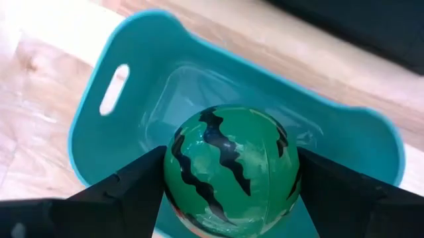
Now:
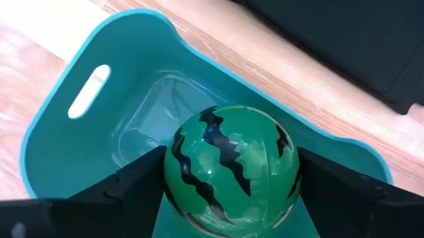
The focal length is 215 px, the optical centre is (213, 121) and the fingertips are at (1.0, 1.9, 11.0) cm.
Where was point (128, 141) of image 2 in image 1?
[154, 130]
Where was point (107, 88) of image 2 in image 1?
[129, 84]
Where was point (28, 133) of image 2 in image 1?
[72, 131]
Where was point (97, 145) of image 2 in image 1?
[126, 136]
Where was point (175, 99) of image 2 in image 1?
[192, 88]
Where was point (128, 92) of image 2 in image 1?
[148, 86]
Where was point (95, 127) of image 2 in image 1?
[123, 121]
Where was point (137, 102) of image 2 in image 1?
[158, 94]
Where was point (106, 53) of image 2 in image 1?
[124, 53]
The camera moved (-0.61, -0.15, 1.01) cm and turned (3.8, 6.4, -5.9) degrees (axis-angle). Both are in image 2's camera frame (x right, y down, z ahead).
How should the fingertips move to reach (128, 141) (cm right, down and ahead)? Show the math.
In image 1: (154, 130)
Lens distortion: small
Corrected for the turn = (154, 130) rotated by (-3.8, -6.4, 5.9) degrees = (126, 137)
Disparity in y = 137 − 141 = -4 px, too small to triangulate
Depth by eye ≈ 15.2 cm
Right of the camera = (x − centre x) × depth ÷ focal length = (128 − 213) × 15.2 ÷ 215 = -6.0 cm
Down from the camera = (y − centre y) × depth ÷ focal length = (141 − 121) × 15.2 ÷ 215 = 1.4 cm
From the fingertips = (right, down, depth) − fingertips = (-6.0, 1.4, 15.2) − (1.0, 1.9, 11.0) = (-7.0, -0.5, 4.2) cm
Between the fingers? no
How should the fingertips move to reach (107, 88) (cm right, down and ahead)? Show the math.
In image 1: (129, 84)
Lens distortion: small
Corrected for the turn = (129, 84) rotated by (-3.8, -6.4, 5.9) degrees = (105, 87)
Disparity in x = 105 − 107 = -2 px, too small to triangulate
Depth by eye ≈ 12.6 cm
Right of the camera = (x − centre x) × depth ÷ focal length = (107 − 213) × 12.6 ÷ 215 = -6.2 cm
Down from the camera = (y − centre y) × depth ÷ focal length = (88 − 121) × 12.6 ÷ 215 = -1.9 cm
From the fingertips = (right, down, depth) − fingertips = (-6.2, -1.9, 12.6) − (1.0, 1.9, 11.0) = (-7.2, -3.8, 1.6) cm
Between the fingers? no
